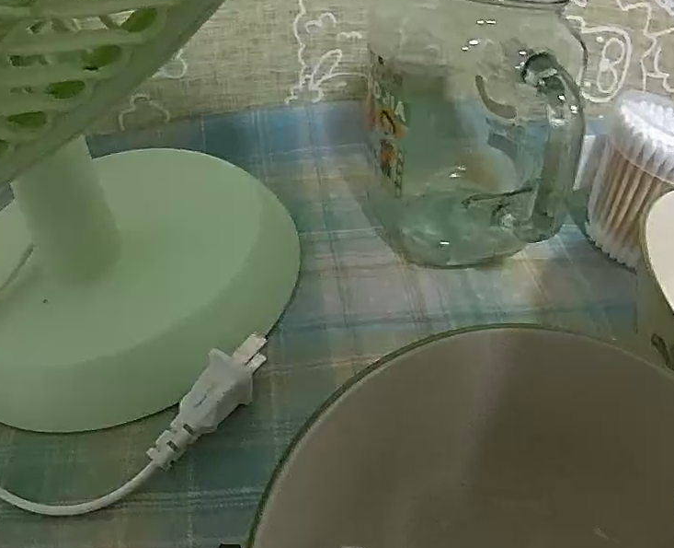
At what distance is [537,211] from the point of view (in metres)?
0.23

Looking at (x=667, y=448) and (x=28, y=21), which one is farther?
(x=667, y=448)

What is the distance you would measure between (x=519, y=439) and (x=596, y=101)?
298 mm

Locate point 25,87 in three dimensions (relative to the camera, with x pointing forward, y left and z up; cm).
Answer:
(9.4, 5.8, 3.9)

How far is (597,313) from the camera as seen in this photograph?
23.3cm

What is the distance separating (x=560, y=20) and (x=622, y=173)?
0.286ft

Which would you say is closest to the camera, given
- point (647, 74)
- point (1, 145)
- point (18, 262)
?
point (1, 145)

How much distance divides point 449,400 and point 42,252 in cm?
17.0

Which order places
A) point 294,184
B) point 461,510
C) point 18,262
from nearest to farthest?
point 461,510 → point 18,262 → point 294,184

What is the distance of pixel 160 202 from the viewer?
0.825 feet

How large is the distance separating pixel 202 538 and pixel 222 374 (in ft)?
0.18

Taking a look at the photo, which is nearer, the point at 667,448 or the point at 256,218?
the point at 667,448

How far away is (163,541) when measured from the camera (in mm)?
158

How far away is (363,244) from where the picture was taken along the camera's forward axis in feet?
0.85

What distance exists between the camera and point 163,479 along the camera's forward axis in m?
0.17

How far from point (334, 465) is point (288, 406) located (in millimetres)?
84

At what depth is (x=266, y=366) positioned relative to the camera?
210 mm

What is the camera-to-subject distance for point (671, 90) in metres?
0.34

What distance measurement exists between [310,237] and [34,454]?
0.503 feet

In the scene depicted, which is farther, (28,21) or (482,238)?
(482,238)

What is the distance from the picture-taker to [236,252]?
23.0 centimetres

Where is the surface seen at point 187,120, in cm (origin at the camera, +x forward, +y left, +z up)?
(33.2, 8.8, 9.8)

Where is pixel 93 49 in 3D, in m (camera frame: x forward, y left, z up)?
(0.103, 0.048, 0.049)
